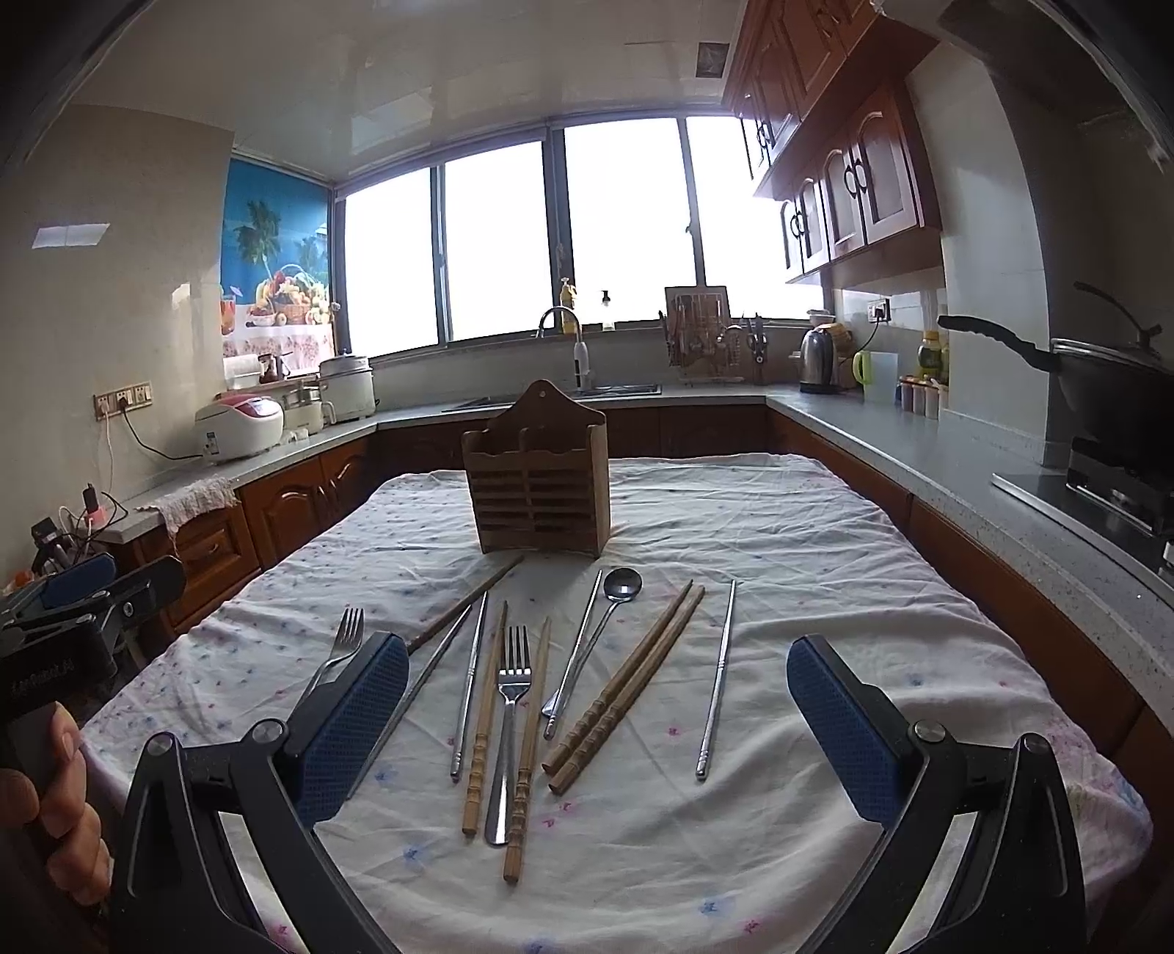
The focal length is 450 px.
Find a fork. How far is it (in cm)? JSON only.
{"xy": [515, 654], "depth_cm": 32.8}
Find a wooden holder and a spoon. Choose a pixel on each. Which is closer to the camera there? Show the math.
Wooden holder: pixel (536, 468), depth ≈ 46.9 cm
Spoon: pixel (621, 584), depth ≈ 40.1 cm
Compare the depths: 40.1 < 46.9
Closer: spoon
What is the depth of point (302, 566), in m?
0.498
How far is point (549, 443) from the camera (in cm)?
50.5
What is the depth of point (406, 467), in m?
1.634
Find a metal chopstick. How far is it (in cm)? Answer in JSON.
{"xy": [719, 677], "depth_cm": 28.2}
